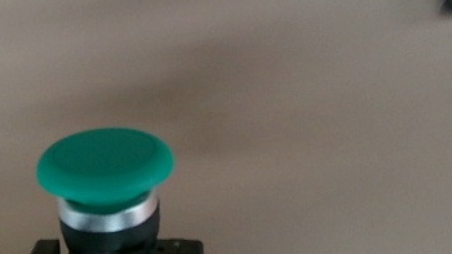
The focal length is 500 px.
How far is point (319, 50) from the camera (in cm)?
36.6
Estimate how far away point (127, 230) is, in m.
0.136
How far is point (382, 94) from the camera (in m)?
0.371
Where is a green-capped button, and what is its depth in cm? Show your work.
Location: (101, 168)
Endpoints: (37, 179), (172, 155)
Apparent size = √((172 - 37)² + (179 - 155)²) = 137 px
Real size ≈ 3.8 cm
Distance = focal length · real size / apparent size = 500 · 3.8 / 137 = 13.9 cm
